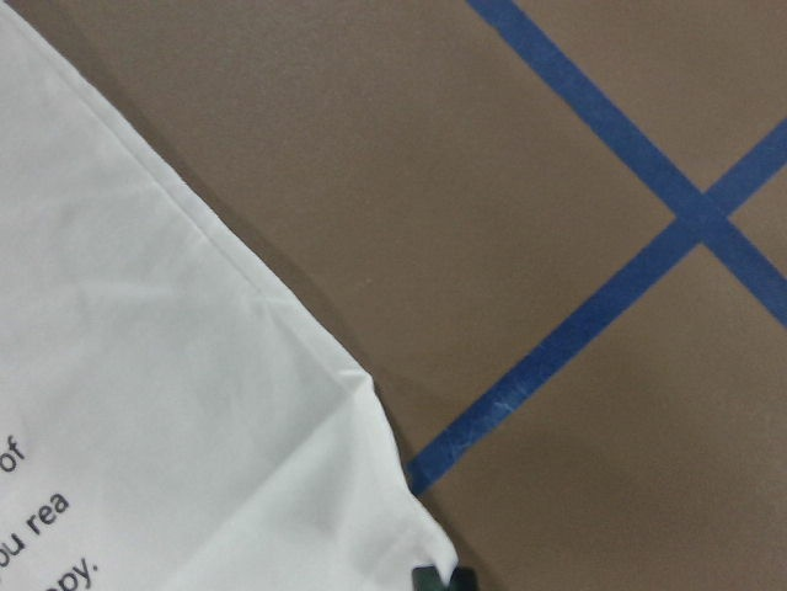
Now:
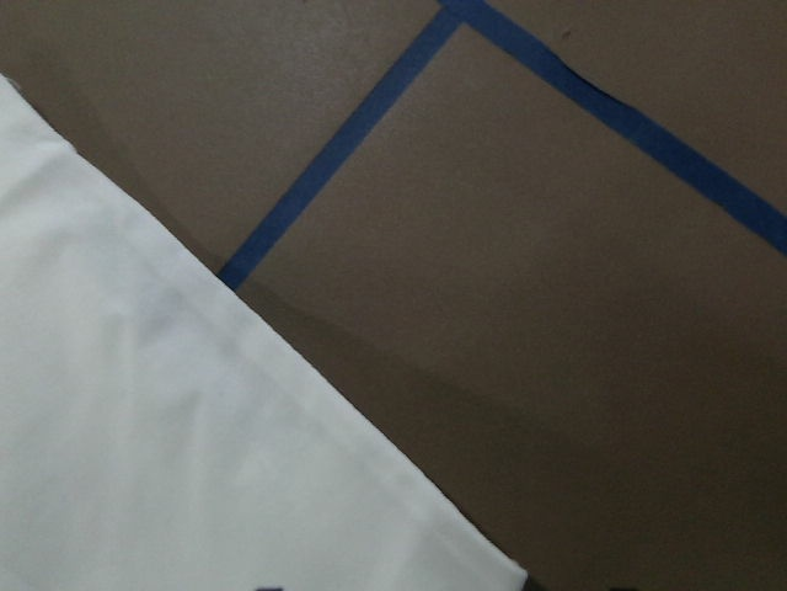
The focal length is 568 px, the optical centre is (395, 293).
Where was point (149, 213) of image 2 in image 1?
out of view
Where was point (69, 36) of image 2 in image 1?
out of view
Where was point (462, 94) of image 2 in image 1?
out of view
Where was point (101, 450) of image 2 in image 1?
out of view
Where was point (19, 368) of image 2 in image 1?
out of view
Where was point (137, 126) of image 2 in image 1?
out of view
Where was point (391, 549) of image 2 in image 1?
out of view
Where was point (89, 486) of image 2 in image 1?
out of view
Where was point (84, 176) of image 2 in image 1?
out of view
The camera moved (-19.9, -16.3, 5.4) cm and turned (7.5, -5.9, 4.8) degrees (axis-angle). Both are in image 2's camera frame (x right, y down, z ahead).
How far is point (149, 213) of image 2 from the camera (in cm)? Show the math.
Match in image 1: out of view, so can't triangulate
Estimated depth ≈ 22.1 cm
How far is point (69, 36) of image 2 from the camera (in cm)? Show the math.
Match in image 1: out of view, so can't triangulate
Estimated depth ≈ 24.4 cm
